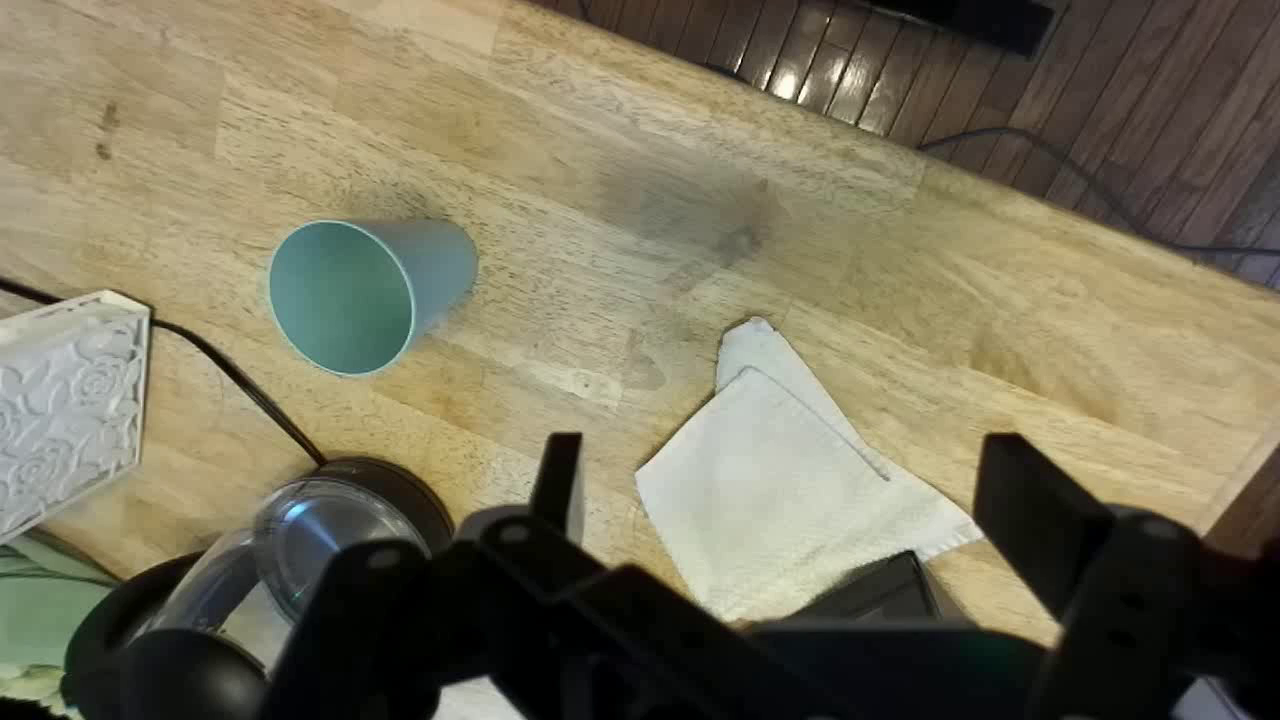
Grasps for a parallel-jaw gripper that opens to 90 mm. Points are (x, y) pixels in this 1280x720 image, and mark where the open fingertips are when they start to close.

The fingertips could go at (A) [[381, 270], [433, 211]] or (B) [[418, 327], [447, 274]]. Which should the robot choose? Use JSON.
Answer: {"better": "A", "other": "finger_hits_object"}

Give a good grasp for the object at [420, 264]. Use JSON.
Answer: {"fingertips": [[388, 278], [475, 312]]}

